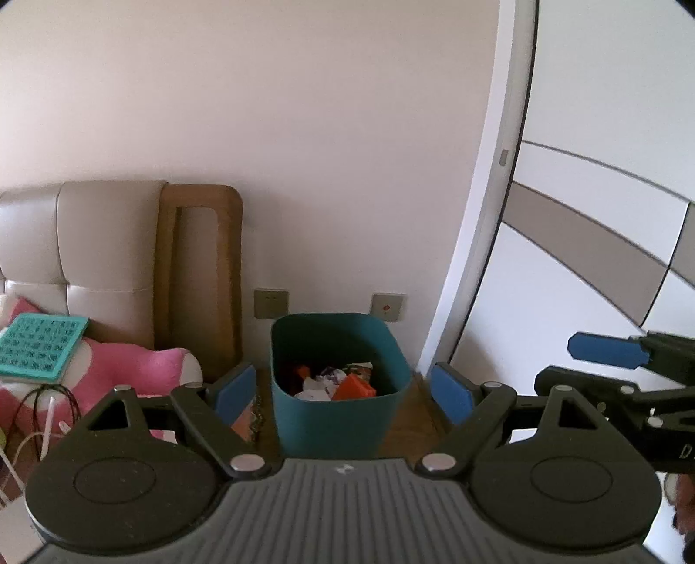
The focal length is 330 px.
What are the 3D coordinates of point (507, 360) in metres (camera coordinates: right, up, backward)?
(0.391, -0.191, -0.715)

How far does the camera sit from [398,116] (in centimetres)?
59.5

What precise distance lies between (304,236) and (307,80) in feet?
1.066

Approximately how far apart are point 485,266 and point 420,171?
31.1 centimetres

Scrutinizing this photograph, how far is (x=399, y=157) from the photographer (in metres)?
0.635

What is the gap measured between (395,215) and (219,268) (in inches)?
15.03

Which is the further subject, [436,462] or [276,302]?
[276,302]

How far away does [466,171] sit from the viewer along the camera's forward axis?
2.202 feet

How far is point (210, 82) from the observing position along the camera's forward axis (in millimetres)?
498

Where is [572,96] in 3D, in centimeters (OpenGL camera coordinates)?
(41.6, 34.7, -42.1)

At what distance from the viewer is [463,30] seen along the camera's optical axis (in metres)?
0.511

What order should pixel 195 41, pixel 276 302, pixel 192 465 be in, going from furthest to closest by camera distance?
pixel 276 302 → pixel 195 41 → pixel 192 465

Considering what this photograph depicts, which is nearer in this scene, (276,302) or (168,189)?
(168,189)

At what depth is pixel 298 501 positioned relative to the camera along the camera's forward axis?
0.157ft

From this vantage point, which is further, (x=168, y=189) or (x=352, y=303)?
(x=352, y=303)

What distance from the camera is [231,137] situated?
558 millimetres

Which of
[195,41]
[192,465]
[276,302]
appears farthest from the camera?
[276,302]

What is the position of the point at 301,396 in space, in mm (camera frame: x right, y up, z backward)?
(-86, -211, -574)

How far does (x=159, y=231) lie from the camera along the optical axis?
0.554m

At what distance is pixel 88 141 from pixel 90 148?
18mm

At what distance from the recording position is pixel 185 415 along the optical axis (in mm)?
74

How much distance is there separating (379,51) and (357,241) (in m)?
0.413

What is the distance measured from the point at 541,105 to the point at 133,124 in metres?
0.828
